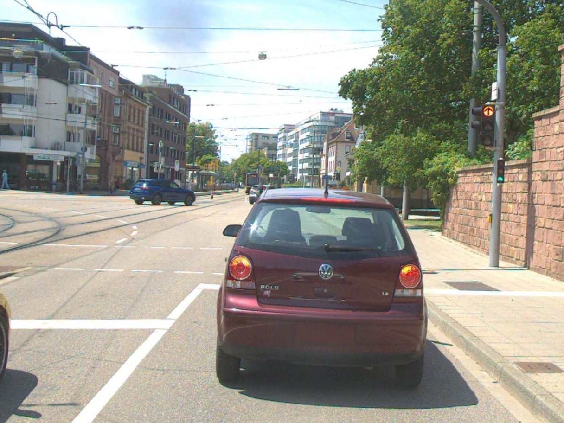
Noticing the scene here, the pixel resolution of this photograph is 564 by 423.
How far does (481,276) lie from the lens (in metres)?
13.2

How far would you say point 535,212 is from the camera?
14.4 metres

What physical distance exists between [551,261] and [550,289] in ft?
7.47

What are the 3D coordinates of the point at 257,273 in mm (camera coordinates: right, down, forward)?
(-179, 433, 5497)

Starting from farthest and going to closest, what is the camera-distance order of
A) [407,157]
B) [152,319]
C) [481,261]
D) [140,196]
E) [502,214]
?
[140,196], [407,157], [481,261], [502,214], [152,319]

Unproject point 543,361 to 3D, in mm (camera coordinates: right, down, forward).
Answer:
(2227, 1219, 6331)

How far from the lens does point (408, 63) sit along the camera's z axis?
2393 centimetres

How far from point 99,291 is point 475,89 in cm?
1631

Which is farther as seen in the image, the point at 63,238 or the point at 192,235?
the point at 192,235

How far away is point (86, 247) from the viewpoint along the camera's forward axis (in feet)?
56.0

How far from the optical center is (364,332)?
534 centimetres

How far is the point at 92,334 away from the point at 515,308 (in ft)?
16.6

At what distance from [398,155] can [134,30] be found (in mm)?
25205

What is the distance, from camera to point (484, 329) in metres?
7.73

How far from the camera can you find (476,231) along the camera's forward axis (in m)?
19.2

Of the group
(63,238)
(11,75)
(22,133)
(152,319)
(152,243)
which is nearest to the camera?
(152,319)

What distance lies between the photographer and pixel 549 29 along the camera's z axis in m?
20.7

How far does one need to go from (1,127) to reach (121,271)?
66335 mm

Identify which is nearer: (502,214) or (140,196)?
(502,214)

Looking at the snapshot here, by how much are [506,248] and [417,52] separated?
12.9m

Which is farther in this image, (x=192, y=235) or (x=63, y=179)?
(x=63, y=179)

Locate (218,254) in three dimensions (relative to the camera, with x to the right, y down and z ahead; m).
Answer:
(-1.34, 0.86, 15.91)

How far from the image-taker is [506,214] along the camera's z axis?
54.6 feet
